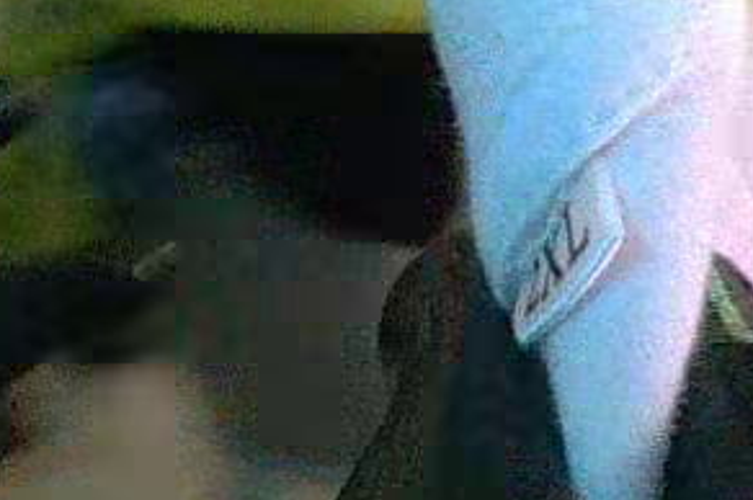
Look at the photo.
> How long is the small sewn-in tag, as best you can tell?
0.01 m
